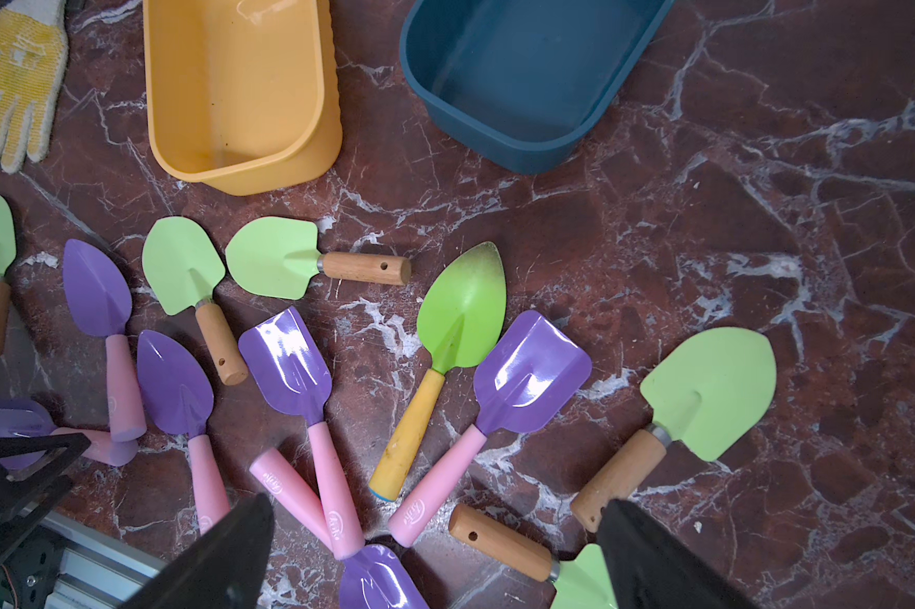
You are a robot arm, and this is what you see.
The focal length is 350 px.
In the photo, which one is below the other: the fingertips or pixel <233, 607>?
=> Pixel <233, 607>
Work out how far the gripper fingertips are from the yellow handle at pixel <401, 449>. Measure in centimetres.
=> 19.3 cm
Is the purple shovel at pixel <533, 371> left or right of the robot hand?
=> Right
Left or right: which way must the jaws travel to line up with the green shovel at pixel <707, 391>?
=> Right
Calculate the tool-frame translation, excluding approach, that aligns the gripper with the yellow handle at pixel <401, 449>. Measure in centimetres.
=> Left: 2.7 cm and down: 12.7 cm
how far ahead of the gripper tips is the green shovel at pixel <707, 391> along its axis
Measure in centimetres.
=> 15.9 cm
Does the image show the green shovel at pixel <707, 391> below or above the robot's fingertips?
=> Above
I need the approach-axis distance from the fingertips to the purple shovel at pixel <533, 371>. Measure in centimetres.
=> 17.4 cm
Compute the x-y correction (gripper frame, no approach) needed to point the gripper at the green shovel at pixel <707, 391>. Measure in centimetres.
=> Right: 21.1 cm and down: 8.4 cm
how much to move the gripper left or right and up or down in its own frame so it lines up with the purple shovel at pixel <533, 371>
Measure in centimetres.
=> Right: 7.9 cm and down: 7.9 cm
